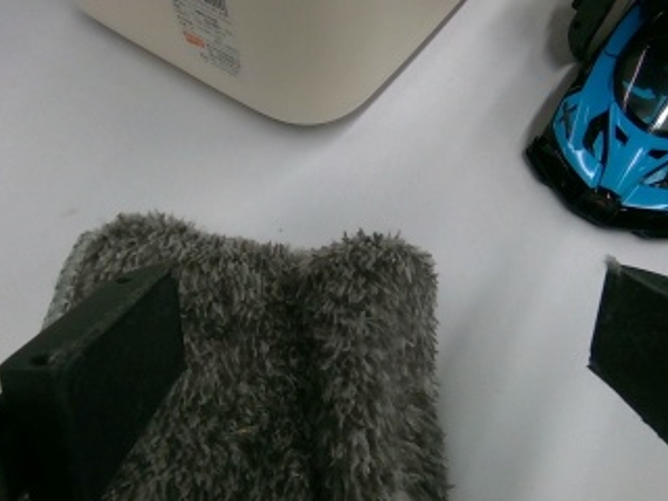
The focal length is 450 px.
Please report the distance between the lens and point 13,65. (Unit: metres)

0.213

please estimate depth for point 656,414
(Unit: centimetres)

7.6

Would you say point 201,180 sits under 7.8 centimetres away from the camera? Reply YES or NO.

NO

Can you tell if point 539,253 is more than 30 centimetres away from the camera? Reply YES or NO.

NO

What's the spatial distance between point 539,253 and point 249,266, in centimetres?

10.7

